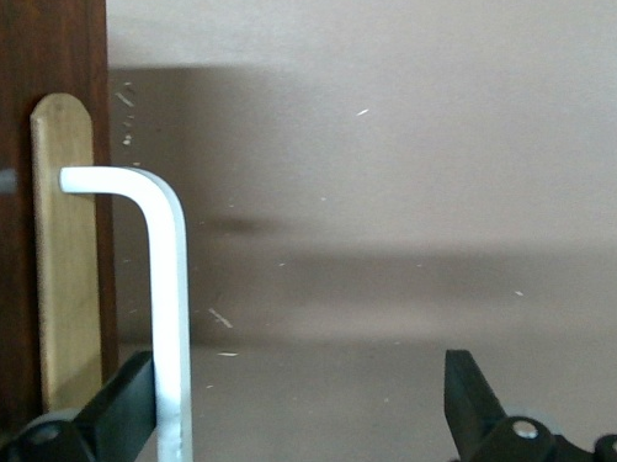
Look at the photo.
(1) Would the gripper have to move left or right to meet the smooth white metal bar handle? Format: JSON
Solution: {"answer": "left"}
